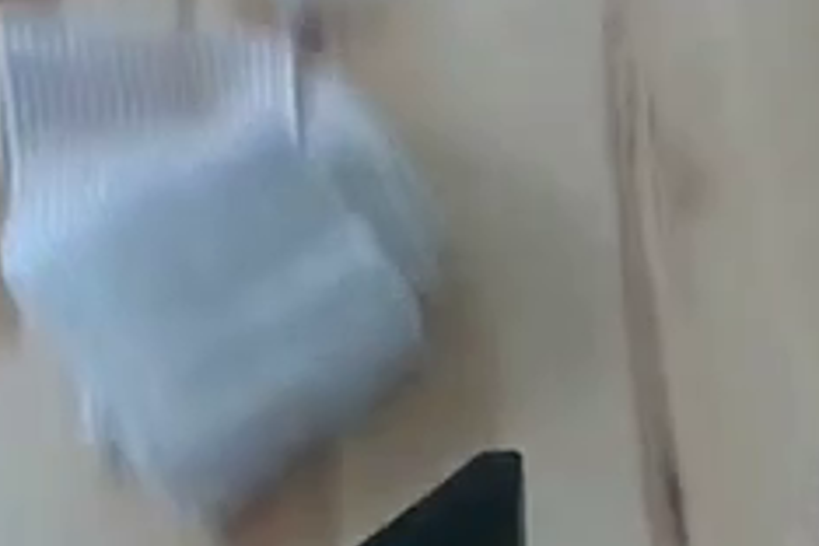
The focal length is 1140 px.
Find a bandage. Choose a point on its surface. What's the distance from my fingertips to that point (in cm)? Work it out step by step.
Where the fingertips would meet: at (669, 497), depth ≈ 11.0 cm
Bandage: at (197, 236), depth ≈ 26.9 cm
Ahead = object depth - fingertip depth = 26.9 - 11.0 = 15.9 cm
Right of the fingertips ≈ -9.7 cm
Down from the fingertips ≈ -3.4 cm
Distance = √(ahead² + right² + down²) = √(15.9² + (-9.7)² + (-3.4)²) = 18.9 cm
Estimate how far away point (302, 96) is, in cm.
29.5
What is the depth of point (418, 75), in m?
0.352
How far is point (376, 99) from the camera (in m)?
0.347
